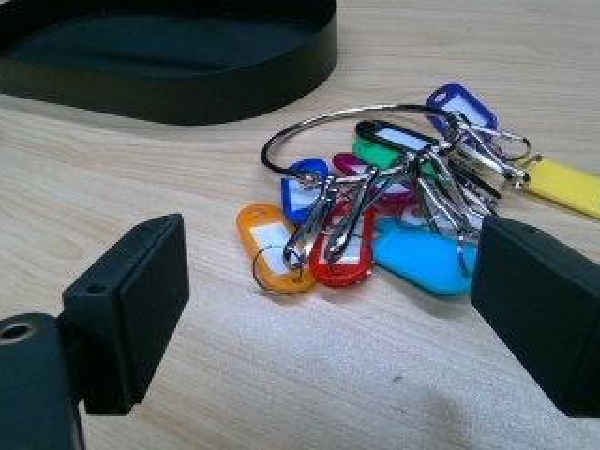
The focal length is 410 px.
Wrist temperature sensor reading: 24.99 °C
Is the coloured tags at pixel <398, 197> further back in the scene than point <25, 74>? no
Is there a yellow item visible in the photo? Yes, there is.
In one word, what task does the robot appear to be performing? Grasping
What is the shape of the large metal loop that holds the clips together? A round ring
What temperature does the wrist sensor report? The wrist sensor reports a temperature of 24.99 °C.
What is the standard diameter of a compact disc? A standard compact disc has a diameter of 12 centimetres.
